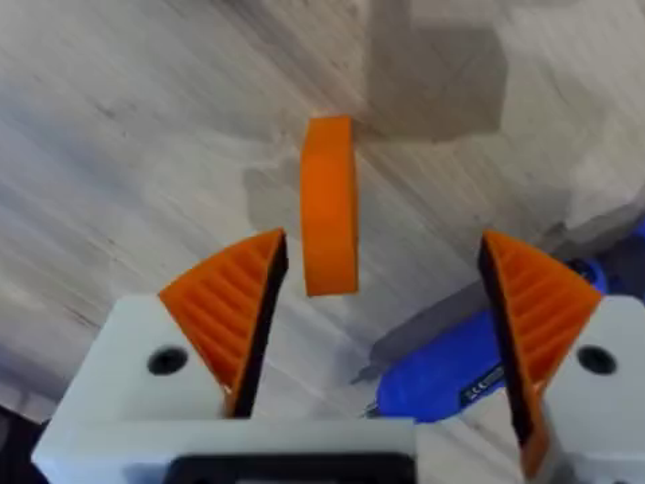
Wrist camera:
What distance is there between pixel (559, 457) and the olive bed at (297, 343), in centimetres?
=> no olive bed in view
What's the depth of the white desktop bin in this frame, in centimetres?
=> not in frame
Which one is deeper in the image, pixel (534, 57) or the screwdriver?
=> the screwdriver
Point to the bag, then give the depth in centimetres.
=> not in this picture
